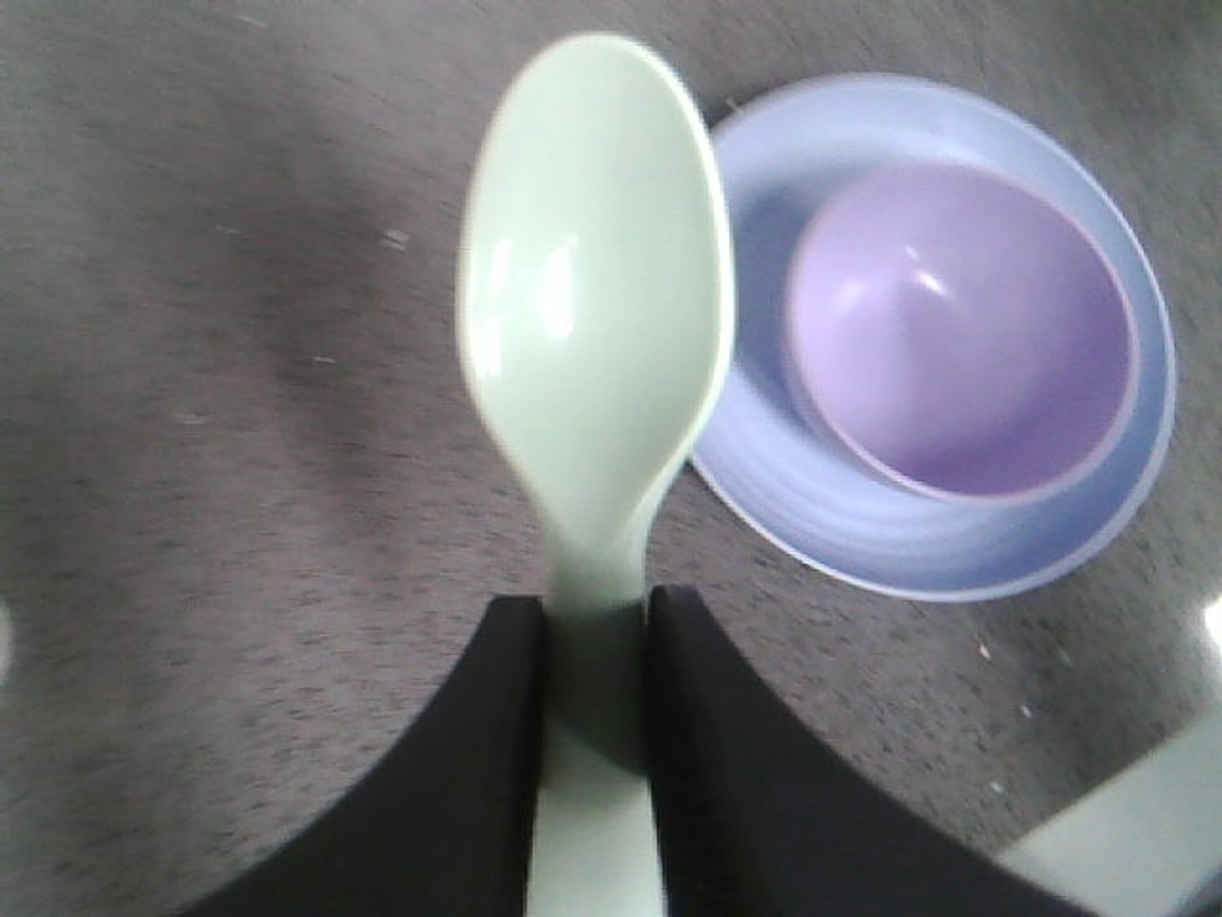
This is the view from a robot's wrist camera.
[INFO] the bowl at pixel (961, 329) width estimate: 0.135 m.
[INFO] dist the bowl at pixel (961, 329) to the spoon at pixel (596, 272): 0.295 m.
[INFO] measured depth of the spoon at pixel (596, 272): 0.138 m.
